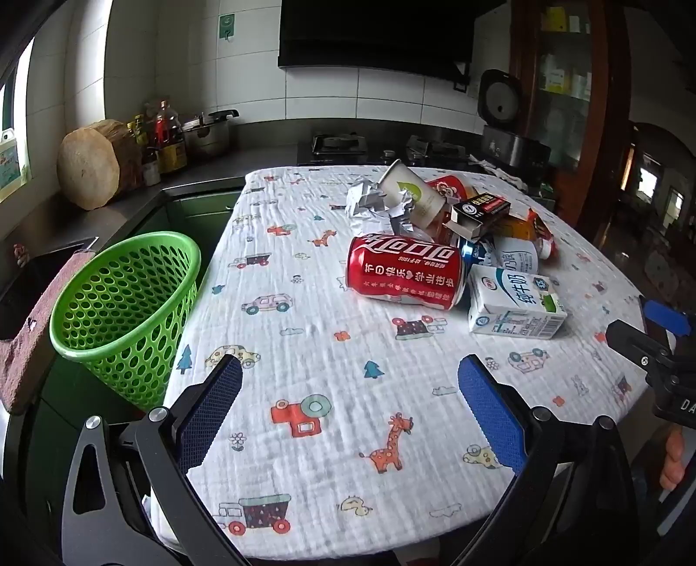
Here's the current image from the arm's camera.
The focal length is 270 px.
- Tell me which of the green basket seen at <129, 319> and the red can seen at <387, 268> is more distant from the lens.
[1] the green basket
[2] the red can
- [1]
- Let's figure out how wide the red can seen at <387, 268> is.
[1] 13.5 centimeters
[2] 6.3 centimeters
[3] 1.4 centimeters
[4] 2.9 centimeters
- [2]
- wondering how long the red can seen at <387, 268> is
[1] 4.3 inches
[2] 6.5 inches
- [1]
